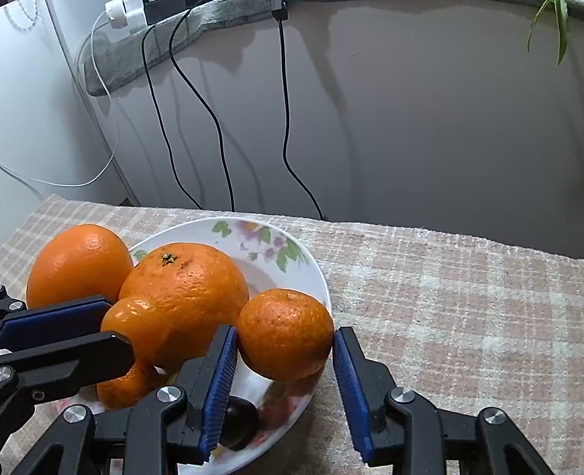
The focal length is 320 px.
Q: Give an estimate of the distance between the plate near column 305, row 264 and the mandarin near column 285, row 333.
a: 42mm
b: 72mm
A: b
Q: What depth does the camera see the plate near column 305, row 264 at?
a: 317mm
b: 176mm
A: b
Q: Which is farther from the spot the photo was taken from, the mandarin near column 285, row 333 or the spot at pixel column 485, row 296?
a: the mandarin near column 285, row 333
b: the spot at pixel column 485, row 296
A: b
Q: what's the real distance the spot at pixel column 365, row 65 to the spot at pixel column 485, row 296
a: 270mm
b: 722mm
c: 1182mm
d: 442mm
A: a
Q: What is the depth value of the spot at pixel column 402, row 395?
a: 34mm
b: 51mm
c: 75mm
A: c
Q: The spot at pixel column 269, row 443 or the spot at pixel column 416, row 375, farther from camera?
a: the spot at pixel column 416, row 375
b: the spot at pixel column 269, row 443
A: a
